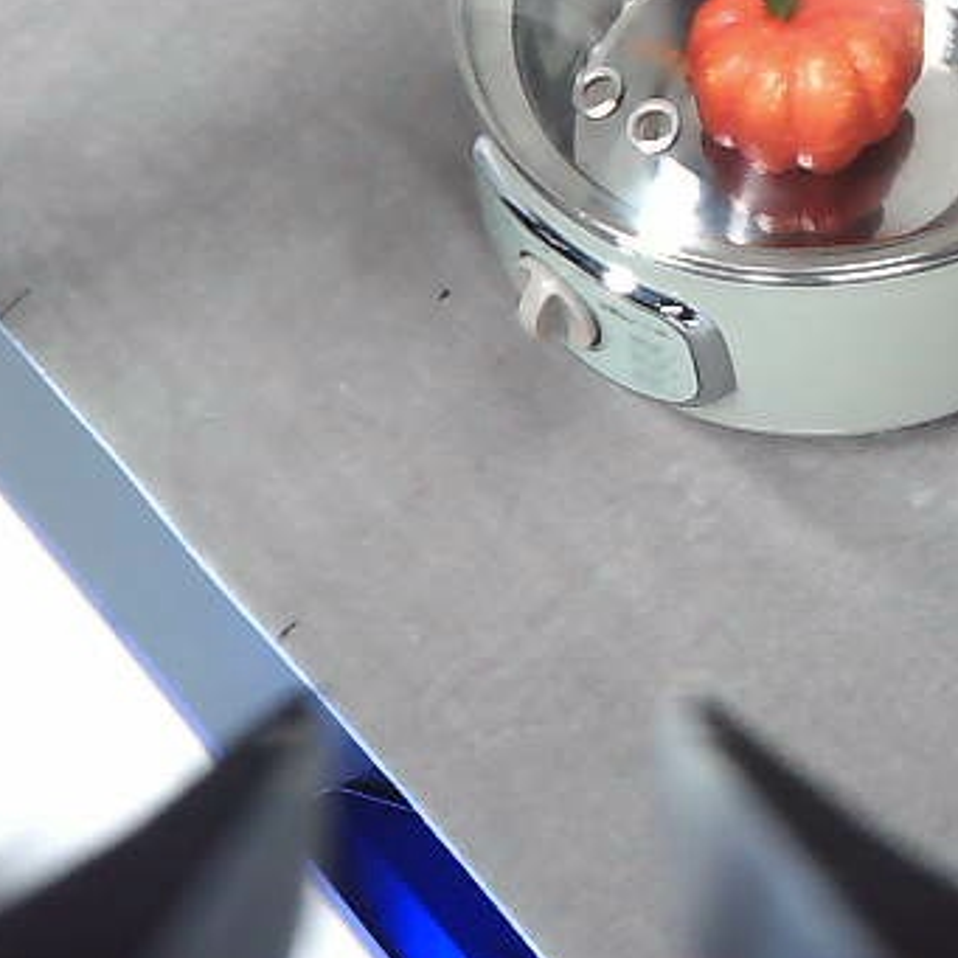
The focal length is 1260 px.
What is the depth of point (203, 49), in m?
0.629
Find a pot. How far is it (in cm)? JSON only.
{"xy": [883, 296], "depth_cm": 36.8}
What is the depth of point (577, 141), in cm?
50.0
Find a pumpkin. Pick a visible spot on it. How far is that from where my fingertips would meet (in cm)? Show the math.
Where the fingertips would meet: pixel (496, 717), depth: about 13.4 cm
Pumpkin: pixel (802, 54), depth: about 42.8 cm
Forward = object depth - fingertip depth = 42.8 - 13.4 = 29.4 cm
Right of the fingertips: about 10.3 cm
Down from the fingertips: about -16.7 cm
Total distance = sqrt(forward^2 + right^2 + down^2) = sqrt(29.4^2 + 10.3^2 + (-16.7)^2) = 35.3 cm
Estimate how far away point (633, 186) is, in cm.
50.2
